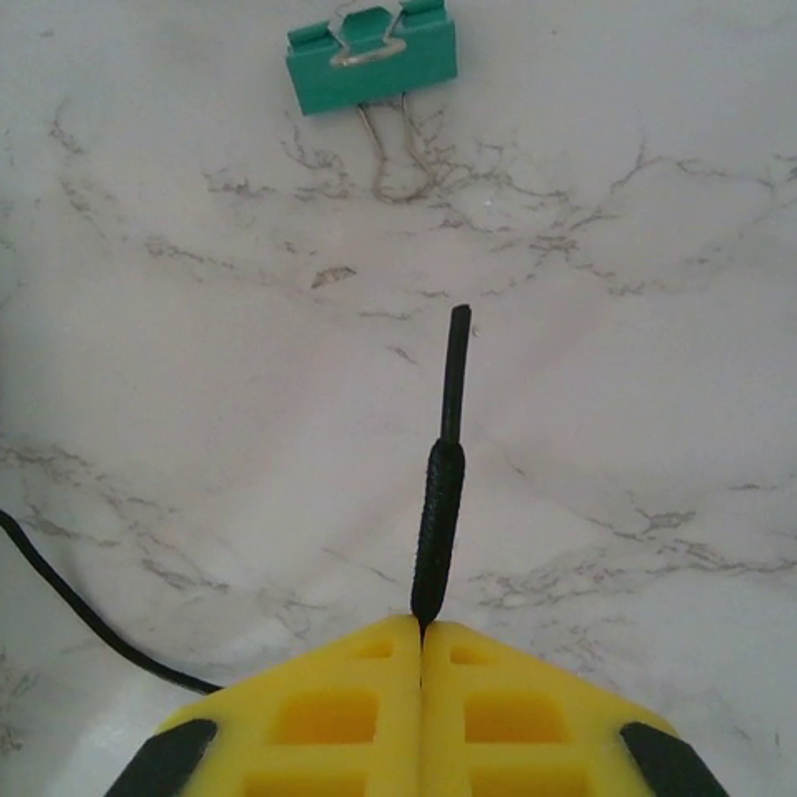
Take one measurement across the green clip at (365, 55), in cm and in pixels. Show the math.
Real span ≈ 5.0 cm
Endpoints: (290, 76), (454, 32)
Apparent span = √((454 − 290)² + (76 − 32)²) = 170 px
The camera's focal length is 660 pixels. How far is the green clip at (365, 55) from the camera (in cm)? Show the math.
Distance from the camera = focal length × real span / apparent span = 660 × 5.0 / 170 = 19.4 cm
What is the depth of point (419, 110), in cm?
20.9
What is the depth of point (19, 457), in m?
0.21
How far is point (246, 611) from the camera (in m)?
0.21
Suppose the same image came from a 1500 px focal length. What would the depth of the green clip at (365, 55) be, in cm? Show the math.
Distance from the camera = focal length × real span / apparent span = 1500 × 5.0 / 170 = 44.1 cm
